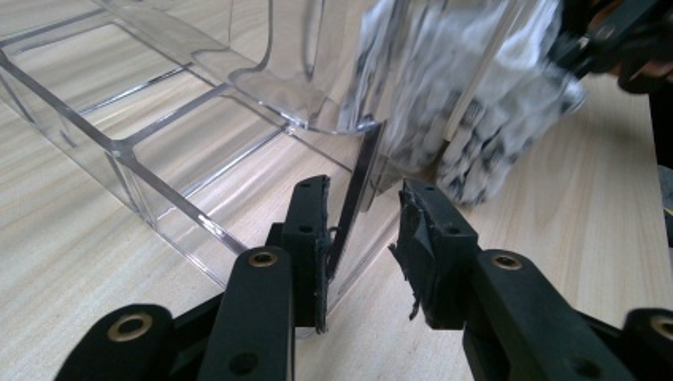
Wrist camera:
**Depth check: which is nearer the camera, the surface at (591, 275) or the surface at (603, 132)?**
The surface at (591, 275).

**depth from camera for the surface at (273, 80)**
22.4 cm.

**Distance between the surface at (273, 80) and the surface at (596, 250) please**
20.7 cm.

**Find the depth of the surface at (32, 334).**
11.2 cm.

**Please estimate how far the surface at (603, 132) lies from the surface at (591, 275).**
13.7 cm.

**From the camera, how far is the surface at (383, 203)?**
17.2 cm.

